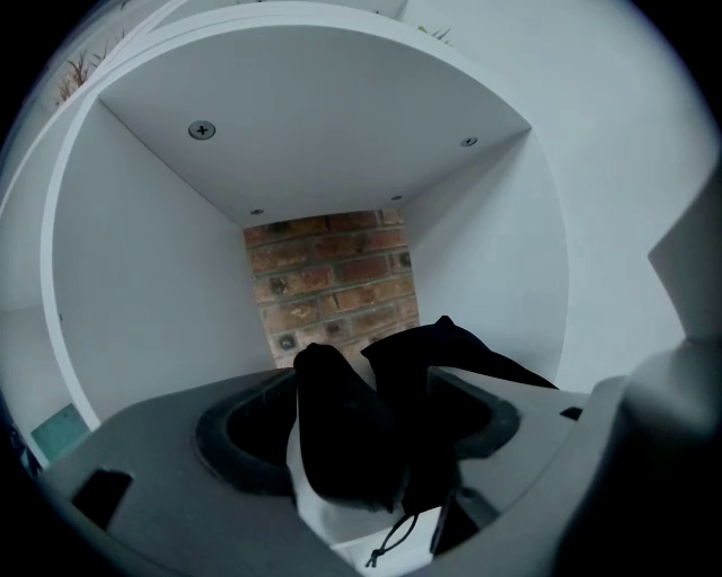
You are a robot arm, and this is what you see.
- What's the camera's distance to the brick back wall @ (x=334, y=283)?
- About 341 mm.
- The spot at pixel (x=293, y=135) or the spot at pixel (x=274, y=343), which one's closer?
- Should be the spot at pixel (x=293, y=135).
- Does the camera see the spot at pixel (x=349, y=156) at a greater distance than the spot at pixel (x=314, y=301)? Return a boolean.
- False
- I need to know: is the spot at pixel (x=451, y=202) nearer the camera than the spot at pixel (x=252, y=357) is? Return a boolean.
- False
- Could you estimate how far the spot at pixel (x=267, y=209) is from the camera?
- About 170 mm.
